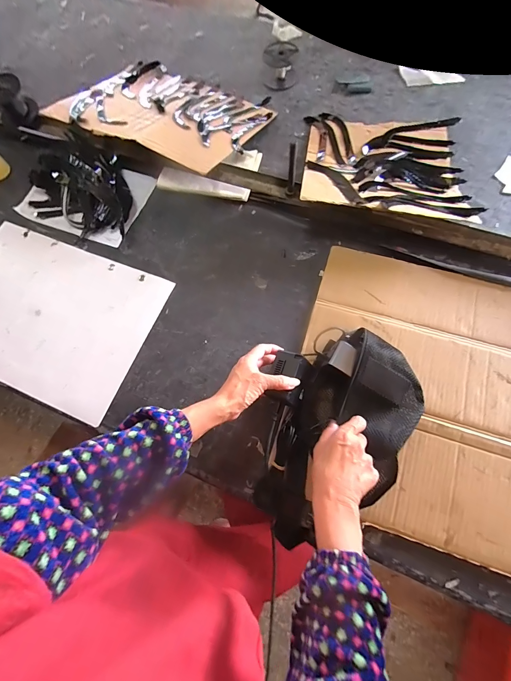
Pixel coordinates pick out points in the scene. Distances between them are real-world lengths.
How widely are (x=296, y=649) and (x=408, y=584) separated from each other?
3.628 feet

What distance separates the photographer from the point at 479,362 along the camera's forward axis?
1.792ft

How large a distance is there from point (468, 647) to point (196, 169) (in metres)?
1.69

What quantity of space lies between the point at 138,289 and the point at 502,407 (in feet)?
2.36

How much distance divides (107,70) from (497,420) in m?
1.35

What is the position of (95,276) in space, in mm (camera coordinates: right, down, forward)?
(-353, -142, 676)

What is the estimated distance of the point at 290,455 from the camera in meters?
0.51

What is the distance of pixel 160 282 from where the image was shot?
2.166 ft

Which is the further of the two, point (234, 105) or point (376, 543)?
point (234, 105)

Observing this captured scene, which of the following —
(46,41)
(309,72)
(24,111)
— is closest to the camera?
(24,111)

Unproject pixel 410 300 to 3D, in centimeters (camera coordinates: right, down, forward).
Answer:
(30.1, -7.8, 59.7)

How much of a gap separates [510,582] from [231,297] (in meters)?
0.64

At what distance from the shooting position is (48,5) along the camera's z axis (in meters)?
1.06

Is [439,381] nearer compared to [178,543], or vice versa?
[178,543]

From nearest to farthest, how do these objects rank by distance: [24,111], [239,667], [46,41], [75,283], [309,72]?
[239,667], [75,283], [24,111], [309,72], [46,41]

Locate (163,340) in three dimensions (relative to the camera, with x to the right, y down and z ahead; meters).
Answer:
(-0.185, 0.000, 0.614)

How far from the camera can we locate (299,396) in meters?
0.50

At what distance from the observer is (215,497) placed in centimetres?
121.3

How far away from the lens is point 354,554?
0.33m

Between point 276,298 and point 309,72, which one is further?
point 309,72

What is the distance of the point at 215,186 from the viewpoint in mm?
716

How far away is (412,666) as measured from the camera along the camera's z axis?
1.06m

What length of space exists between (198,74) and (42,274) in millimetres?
739
